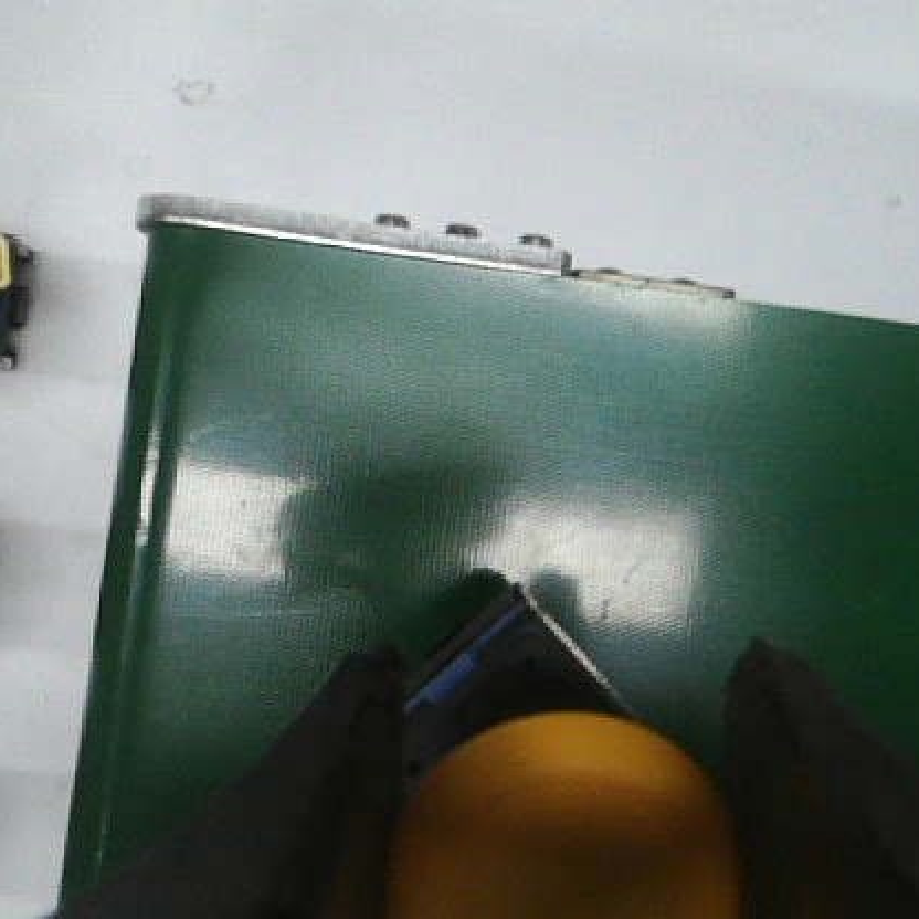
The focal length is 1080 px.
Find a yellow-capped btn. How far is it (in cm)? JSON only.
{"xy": [564, 917], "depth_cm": 10.9}
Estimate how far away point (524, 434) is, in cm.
20.3
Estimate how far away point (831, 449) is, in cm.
21.0
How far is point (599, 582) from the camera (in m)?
0.20
